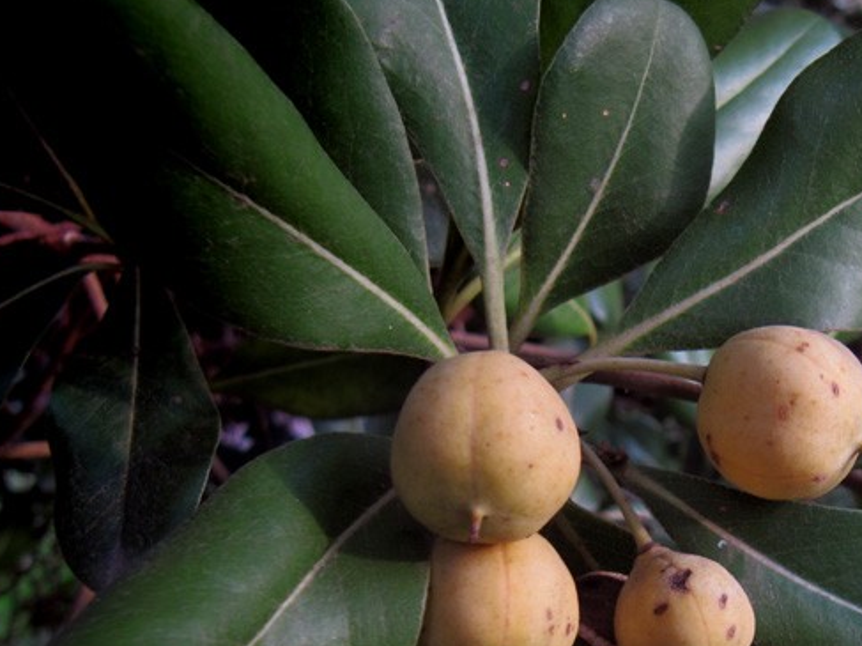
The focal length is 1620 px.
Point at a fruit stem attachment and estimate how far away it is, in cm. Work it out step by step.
Position in the image: (622, 367)
Opposite edges: (542, 370), (705, 367)
Apparent size = sqrt((705 - 542)^2 + (370 - 367)^2) = 163 px
Actual size: about 1.3 cm
Distance from the camera = focal length * actual size / apparent size = 1620 * 1.3 / 163 = 12.9 cm
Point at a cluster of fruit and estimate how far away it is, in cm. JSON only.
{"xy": [533, 468], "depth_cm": 10.9}
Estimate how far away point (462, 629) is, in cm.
11.4
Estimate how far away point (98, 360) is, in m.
0.14
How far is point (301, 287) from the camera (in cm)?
11.9
